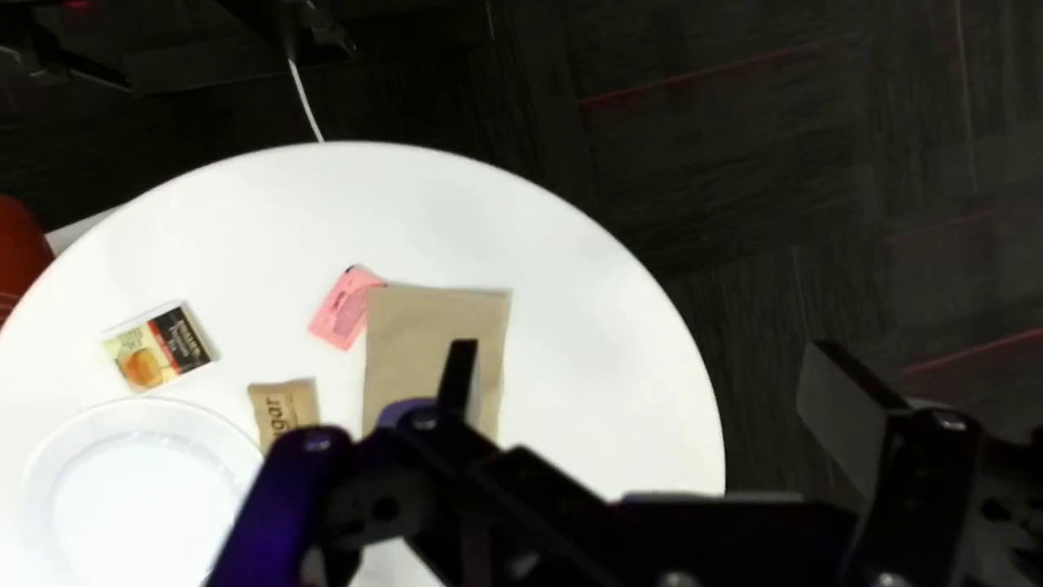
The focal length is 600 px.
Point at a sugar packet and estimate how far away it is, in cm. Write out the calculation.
Pixel: (283, 407)
Edge pixels: (256, 419), (317, 406)
Size in pixels = √((317 − 256)² + (419 − 406)²) = 62 px
Physical size ≈ 4.7 cm
Distance = focal length × physical size / size in pixels = 600 × 4.7 / 62 = 45.5 cm
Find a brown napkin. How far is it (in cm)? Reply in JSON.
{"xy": [411, 342], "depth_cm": 46.7}
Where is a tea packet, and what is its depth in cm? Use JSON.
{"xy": [160, 350], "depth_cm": 44.3}
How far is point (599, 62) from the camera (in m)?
1.22
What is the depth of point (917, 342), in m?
1.44
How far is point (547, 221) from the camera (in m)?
0.47
